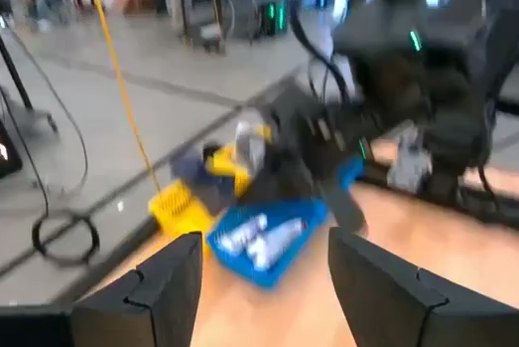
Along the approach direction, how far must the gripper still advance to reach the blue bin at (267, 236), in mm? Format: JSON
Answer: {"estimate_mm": 328}
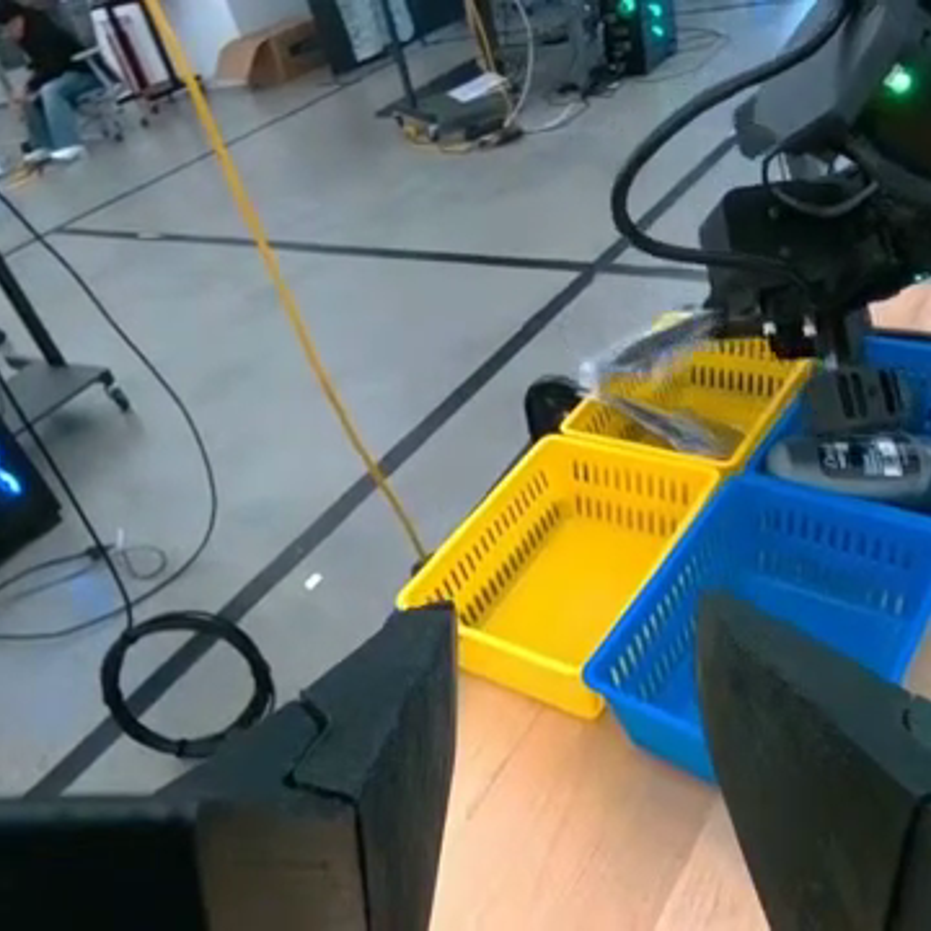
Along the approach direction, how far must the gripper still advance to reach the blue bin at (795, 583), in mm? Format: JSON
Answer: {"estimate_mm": 295}
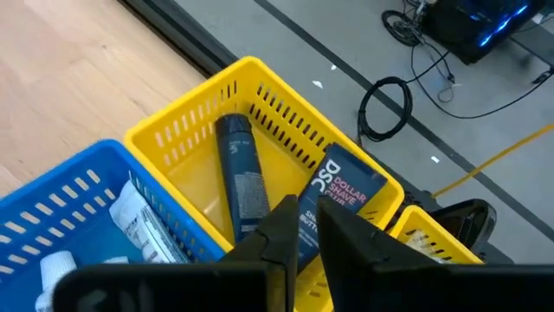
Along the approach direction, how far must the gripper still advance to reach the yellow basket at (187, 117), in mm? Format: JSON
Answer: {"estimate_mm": 91}
